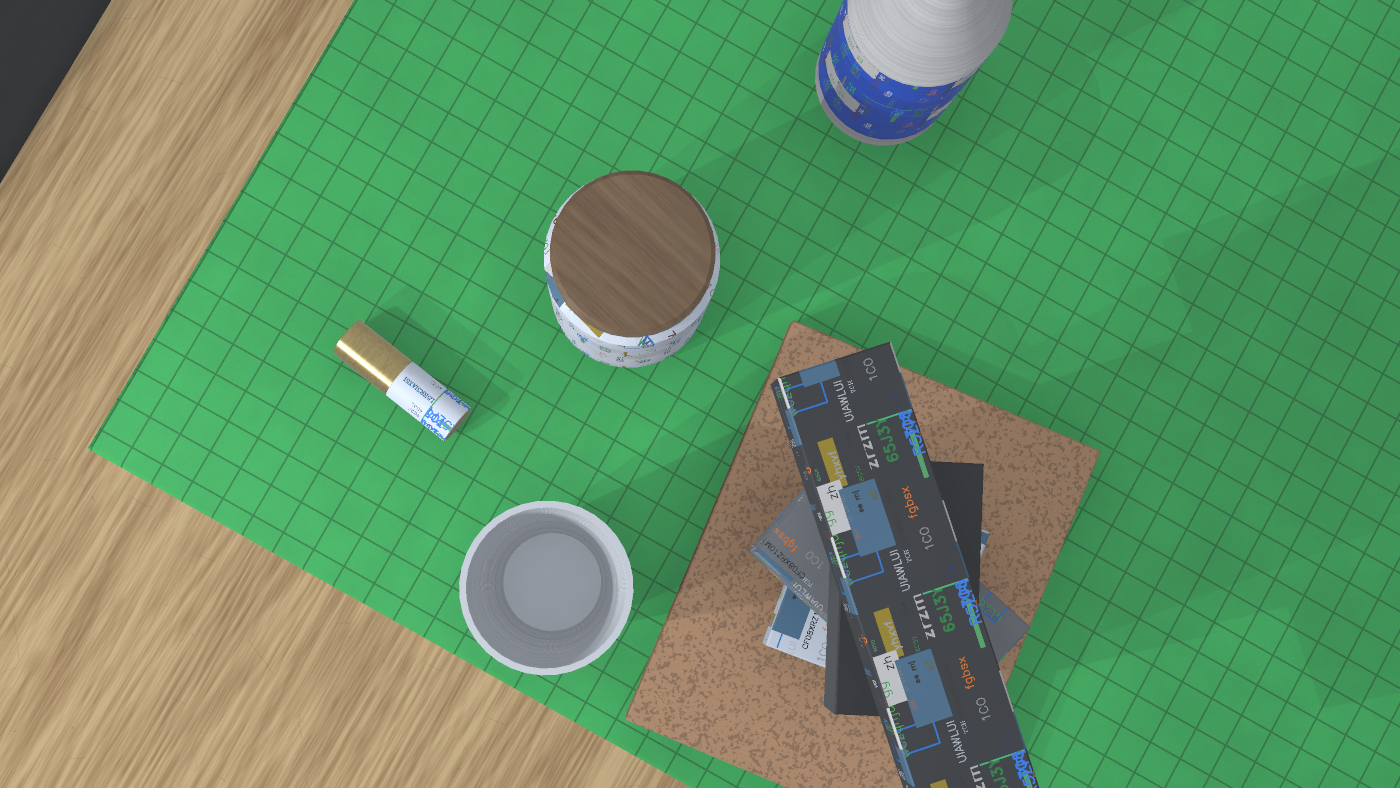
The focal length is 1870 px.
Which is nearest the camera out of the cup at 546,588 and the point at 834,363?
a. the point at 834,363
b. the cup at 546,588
a. the point at 834,363
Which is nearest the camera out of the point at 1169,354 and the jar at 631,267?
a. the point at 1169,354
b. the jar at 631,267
b. the jar at 631,267
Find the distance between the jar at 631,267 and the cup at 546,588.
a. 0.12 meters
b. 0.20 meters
b. 0.20 meters
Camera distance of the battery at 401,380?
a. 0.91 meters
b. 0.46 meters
a. 0.91 meters
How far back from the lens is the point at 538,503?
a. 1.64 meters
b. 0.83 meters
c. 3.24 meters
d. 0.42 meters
b. 0.83 meters
